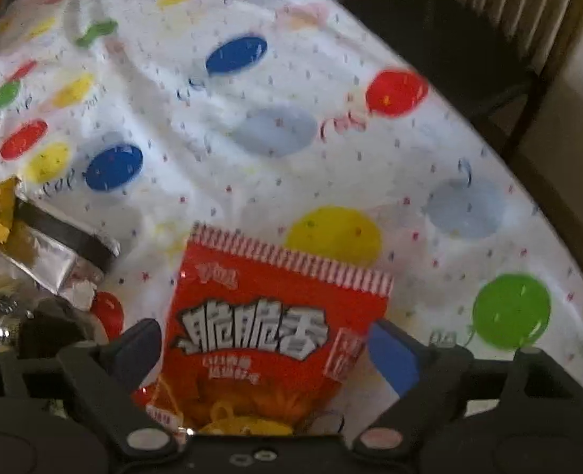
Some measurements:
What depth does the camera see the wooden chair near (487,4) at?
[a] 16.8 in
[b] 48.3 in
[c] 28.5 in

[c] 28.5 in

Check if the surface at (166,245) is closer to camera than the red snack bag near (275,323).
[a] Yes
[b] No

[b] No

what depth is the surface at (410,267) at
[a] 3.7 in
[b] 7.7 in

[b] 7.7 in

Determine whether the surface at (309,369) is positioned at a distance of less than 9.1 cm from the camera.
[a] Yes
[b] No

[b] No

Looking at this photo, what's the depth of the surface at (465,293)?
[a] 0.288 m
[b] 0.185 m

[b] 0.185 m

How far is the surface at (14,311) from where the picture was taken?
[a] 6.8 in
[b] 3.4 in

[a] 6.8 in

